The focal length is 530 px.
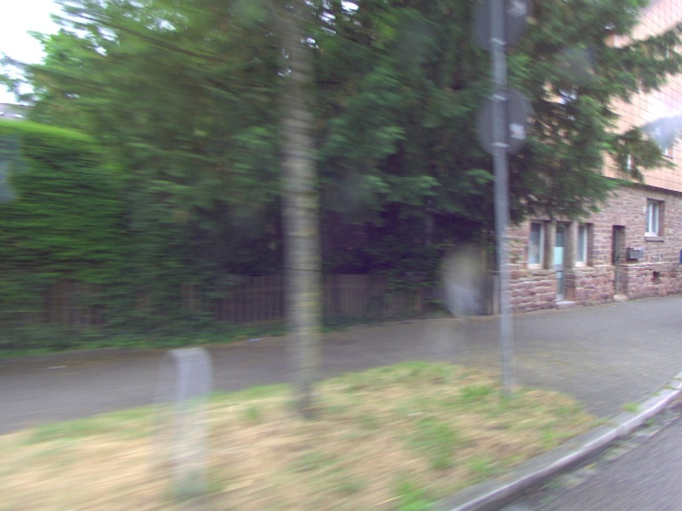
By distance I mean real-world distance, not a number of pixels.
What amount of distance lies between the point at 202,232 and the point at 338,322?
2.49m

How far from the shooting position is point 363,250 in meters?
8.90

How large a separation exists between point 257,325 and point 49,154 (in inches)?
127

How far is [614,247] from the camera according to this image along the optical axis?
1625 cm

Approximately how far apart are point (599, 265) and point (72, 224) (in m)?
12.9

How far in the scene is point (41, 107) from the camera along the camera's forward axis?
24.3ft

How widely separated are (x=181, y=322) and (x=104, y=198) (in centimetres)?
175

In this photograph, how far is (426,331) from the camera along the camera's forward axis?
841cm

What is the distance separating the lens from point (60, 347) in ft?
20.2

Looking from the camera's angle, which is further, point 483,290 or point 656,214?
point 656,214

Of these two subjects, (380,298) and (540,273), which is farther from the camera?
(540,273)

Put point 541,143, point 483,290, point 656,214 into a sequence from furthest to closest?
point 656,214
point 483,290
point 541,143

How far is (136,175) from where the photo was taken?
693cm

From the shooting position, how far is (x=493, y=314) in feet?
36.1

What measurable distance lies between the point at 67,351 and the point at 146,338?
0.86 m

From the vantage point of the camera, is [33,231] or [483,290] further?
[483,290]

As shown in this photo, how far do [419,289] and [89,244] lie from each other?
5.50 metres

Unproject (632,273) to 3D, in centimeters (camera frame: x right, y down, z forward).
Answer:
(897, 53, 1537)

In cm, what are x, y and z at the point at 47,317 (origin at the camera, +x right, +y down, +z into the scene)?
(-315, 65, 608)

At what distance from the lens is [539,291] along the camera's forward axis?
12.2 meters

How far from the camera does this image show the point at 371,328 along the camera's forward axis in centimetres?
847

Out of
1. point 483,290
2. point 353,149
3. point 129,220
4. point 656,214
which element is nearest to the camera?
point 353,149

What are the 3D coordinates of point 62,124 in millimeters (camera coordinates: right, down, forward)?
(-3600, -1646, 7327)
